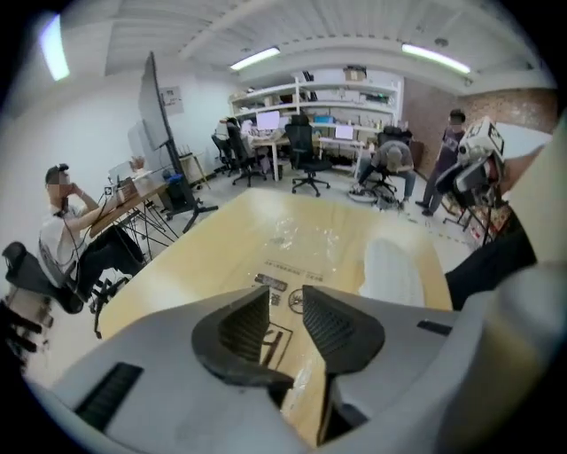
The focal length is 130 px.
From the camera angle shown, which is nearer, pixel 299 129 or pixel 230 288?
pixel 230 288

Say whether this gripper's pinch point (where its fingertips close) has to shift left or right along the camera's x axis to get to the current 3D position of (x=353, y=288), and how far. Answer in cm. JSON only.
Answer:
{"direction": "right", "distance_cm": 10.3}

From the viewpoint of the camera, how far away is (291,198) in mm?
427

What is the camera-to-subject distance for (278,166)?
2549 mm

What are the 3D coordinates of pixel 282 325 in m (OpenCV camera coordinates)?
(-0.003, 0.140, 0.154)

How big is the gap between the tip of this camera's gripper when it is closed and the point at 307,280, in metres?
0.111

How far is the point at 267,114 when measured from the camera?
241.7 cm

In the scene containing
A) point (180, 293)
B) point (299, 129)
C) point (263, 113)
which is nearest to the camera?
point (180, 293)

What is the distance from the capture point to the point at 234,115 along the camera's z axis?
2.981 m

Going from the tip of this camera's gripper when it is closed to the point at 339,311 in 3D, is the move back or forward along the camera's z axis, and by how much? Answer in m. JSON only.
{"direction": "back", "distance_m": 0.044}

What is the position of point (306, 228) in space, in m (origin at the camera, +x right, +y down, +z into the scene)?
(0.050, 0.014, 0.311)

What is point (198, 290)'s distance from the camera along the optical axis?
0.623 feet

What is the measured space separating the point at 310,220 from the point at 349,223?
0.099 meters

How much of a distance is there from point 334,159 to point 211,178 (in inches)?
116.57

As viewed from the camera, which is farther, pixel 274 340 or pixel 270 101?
pixel 270 101

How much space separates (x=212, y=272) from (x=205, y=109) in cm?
373.9

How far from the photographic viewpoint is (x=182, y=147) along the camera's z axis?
211.0 centimetres

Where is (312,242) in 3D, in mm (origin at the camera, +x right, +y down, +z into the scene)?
(58, 42, 274)

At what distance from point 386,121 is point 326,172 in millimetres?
2317

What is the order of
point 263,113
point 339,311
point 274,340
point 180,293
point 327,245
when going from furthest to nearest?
point 263,113, point 327,245, point 180,293, point 274,340, point 339,311

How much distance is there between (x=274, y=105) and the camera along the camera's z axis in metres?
2.768

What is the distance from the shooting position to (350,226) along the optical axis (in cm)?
30.9

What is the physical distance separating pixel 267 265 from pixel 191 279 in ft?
0.476

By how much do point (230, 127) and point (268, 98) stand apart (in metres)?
1.875

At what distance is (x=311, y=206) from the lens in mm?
386

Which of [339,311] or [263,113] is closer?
[339,311]

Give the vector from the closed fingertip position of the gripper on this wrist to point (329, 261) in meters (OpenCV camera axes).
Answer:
(0.075, 0.019, 0.126)
